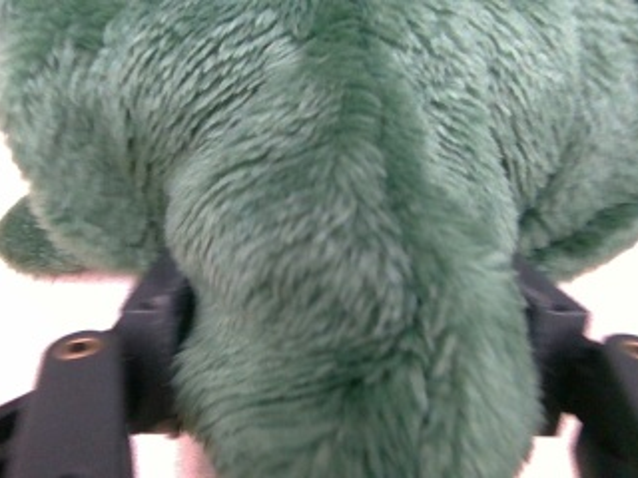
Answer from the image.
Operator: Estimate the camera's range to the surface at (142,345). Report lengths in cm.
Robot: about 6.9 centimeters
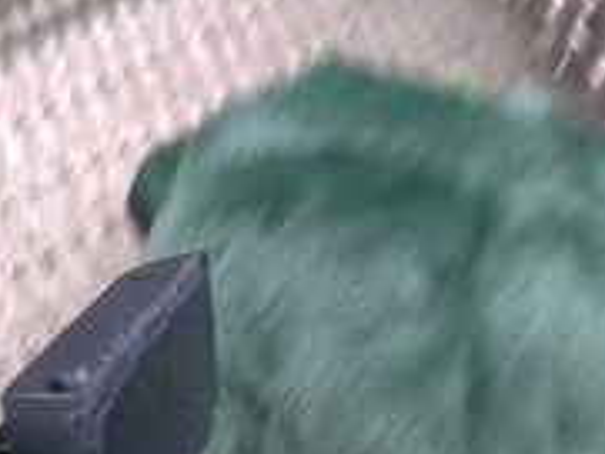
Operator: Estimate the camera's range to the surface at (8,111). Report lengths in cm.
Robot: about 26.4 centimeters
